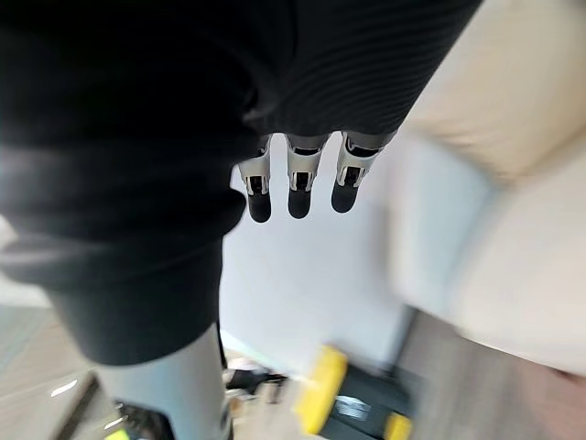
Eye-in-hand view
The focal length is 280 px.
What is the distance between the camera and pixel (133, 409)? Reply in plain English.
Approximately 7.1cm.

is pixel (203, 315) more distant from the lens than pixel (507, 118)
Nope.

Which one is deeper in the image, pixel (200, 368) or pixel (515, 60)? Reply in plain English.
Looks like pixel (515, 60).

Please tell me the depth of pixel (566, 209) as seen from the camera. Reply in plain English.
Maybe 41.9cm.

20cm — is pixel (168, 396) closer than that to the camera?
Yep.

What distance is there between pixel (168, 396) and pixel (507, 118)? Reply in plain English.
About 73.1cm apart.

